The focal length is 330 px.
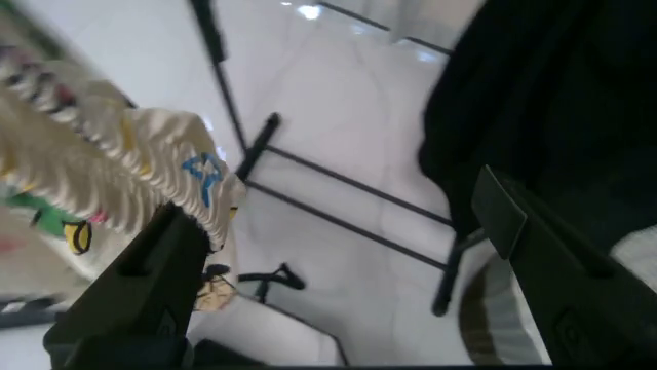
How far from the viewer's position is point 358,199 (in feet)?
3.598

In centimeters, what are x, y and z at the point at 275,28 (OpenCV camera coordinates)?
(-20.8, -66.0, 138.1)

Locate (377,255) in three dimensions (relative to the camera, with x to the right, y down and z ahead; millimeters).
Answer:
(159, 211, 1021)

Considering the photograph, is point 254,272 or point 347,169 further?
point 347,169

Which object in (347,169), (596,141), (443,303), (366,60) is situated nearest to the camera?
(596,141)

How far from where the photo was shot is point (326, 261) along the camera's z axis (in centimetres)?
101.0

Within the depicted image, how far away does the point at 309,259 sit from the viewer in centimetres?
101.0

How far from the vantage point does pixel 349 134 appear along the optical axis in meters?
1.199

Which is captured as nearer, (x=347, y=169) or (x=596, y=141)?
(x=596, y=141)

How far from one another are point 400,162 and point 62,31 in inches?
55.80

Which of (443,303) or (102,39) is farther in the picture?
(102,39)

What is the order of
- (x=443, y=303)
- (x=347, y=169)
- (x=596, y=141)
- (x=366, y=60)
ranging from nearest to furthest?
1. (x=596, y=141)
2. (x=443, y=303)
3. (x=347, y=169)
4. (x=366, y=60)

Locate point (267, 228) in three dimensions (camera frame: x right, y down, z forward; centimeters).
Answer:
(-18.1, 13.2, 104.1)

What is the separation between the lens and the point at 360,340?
924mm

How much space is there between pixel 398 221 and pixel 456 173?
45.2 centimetres

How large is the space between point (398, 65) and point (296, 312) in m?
1.009

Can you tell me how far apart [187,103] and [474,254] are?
111.5 centimetres

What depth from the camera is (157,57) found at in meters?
1.287

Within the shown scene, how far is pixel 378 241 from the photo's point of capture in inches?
40.88

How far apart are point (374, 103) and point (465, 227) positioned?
0.697m

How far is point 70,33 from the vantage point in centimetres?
130.3

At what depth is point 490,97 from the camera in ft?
1.625

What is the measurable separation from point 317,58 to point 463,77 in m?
0.859
